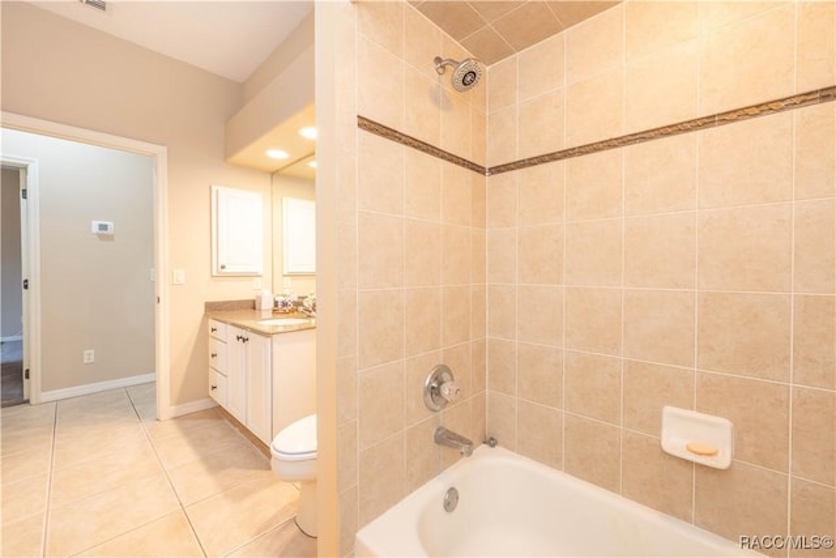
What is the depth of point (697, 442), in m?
1.041
